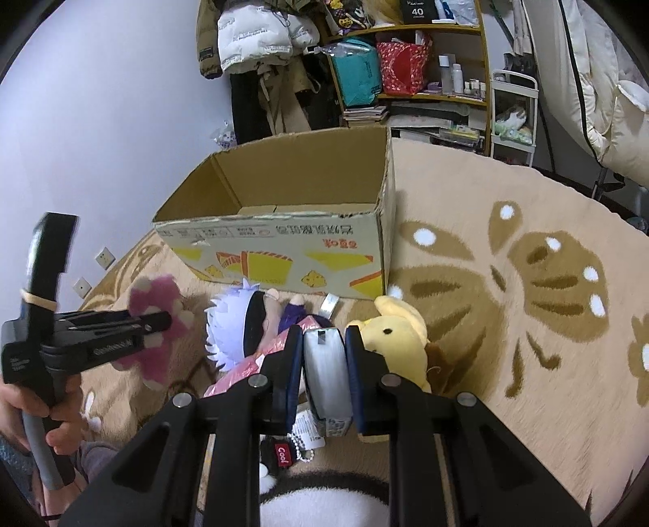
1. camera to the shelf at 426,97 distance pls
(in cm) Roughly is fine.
79 cm
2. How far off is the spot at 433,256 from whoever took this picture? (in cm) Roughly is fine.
25 cm
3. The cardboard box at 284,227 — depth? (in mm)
177 mm
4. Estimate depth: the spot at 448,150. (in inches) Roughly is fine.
16 in
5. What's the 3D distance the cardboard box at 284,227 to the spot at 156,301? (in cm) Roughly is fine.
16 cm
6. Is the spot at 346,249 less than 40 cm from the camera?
Yep
